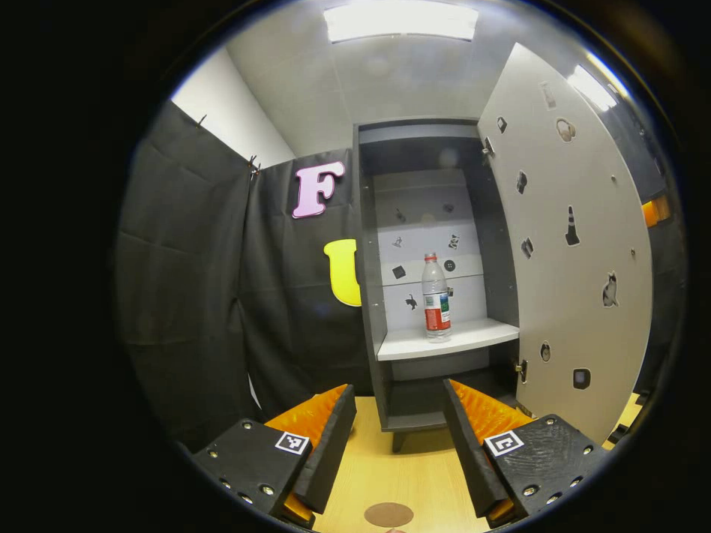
(1) How far is the grey cabinet near (367, 296) from me, looking through this camera? A rough figure will do. Reply in plain English.
Solution: Close to 51cm.
(2) Relative to the camera, is point (306, 423) nearer than point (409, 253)? Write 1 for yes and 0 for no.
Solution: 1
(3) Compared with point (357, 146), is point (415, 381) farther from the camera? Write 1 for yes and 0 for no.
Solution: 1
